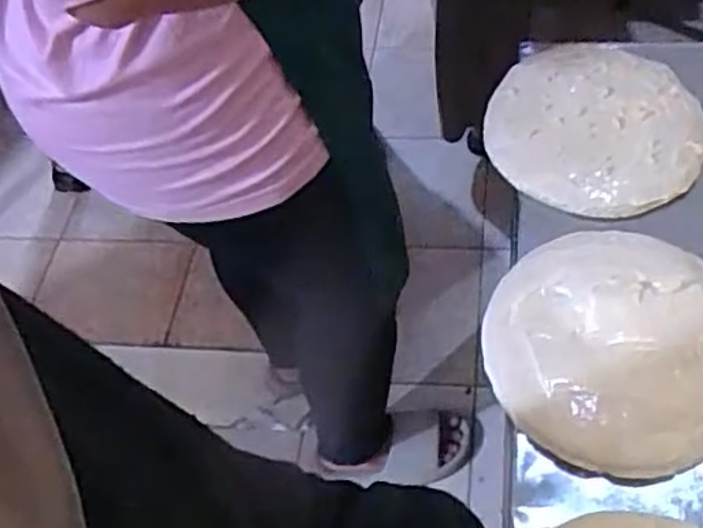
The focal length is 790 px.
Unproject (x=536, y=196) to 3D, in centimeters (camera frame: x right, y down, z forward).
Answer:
(16.2, -5.9, 67.4)

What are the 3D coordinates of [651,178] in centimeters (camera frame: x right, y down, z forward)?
(26.2, -7.4, 65.9)

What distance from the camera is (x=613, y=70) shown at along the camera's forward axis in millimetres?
717

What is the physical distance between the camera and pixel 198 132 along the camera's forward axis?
2.311 feet

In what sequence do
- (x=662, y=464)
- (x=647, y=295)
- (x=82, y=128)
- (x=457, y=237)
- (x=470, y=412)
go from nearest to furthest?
(x=662, y=464), (x=647, y=295), (x=82, y=128), (x=470, y=412), (x=457, y=237)

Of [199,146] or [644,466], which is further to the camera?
[199,146]

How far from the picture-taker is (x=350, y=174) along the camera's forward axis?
1008 millimetres

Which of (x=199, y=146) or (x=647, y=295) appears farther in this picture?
(x=199, y=146)

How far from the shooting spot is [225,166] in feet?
2.412

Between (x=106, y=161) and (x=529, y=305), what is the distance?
40.6cm

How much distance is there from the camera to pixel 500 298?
2.025ft

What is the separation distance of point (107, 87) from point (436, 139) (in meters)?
1.203

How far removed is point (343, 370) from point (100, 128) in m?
0.629

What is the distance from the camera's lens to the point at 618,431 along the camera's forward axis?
1.813 ft

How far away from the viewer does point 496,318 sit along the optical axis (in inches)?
23.95

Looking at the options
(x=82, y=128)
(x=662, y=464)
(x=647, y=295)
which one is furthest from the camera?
(x=82, y=128)

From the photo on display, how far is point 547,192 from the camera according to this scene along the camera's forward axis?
0.671 m

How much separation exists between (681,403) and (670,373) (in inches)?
0.95

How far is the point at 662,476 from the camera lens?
0.533 m

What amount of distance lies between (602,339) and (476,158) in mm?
1172

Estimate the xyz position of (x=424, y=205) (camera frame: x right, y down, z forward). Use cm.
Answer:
(17.4, -13.9, 185.6)

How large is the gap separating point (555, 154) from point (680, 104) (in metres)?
0.133

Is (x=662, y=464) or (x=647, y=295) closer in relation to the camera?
(x=662, y=464)
